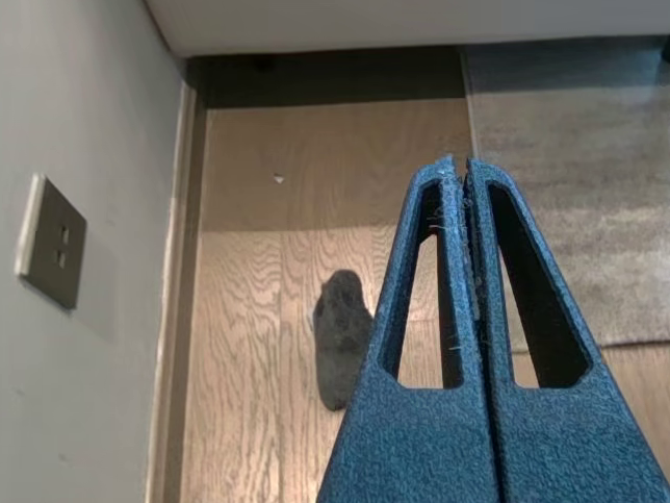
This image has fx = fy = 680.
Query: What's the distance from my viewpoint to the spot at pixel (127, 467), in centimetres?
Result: 72.4 centimetres
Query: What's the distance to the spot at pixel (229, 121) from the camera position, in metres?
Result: 1.032 metres
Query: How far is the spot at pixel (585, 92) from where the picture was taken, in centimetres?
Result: 99.5 centimetres
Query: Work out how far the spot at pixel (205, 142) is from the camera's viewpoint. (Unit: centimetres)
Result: 102.1 centimetres
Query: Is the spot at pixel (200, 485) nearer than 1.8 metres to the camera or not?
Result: yes
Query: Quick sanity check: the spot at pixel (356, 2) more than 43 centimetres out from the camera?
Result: yes
